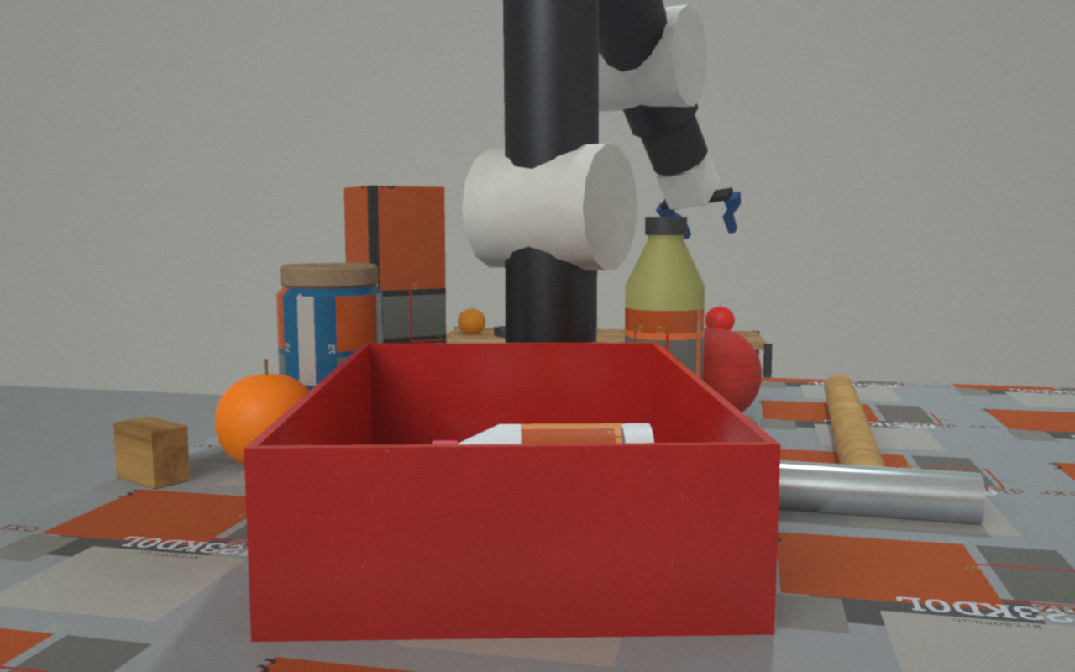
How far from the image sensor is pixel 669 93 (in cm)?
95.9

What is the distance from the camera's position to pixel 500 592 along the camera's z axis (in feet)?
1.181

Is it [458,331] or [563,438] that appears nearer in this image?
[563,438]

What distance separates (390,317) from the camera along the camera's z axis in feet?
2.700

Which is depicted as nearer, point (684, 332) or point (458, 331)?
point (684, 332)

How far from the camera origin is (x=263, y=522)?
354 millimetres

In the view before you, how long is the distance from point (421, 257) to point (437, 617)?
1.664ft

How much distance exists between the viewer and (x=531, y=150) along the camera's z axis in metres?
0.738

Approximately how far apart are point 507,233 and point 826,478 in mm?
339

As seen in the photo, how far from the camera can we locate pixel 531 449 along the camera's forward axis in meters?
0.354

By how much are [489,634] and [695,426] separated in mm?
181

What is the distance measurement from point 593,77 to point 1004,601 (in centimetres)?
49.3

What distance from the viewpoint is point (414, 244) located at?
0.827 meters

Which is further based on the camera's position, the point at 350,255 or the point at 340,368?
the point at 350,255

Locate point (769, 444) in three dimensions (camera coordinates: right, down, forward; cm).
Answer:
(8.7, 4.1, 35.6)

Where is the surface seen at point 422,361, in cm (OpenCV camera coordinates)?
(-7.9, 1.7, 64.6)

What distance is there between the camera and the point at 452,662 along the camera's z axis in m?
0.343
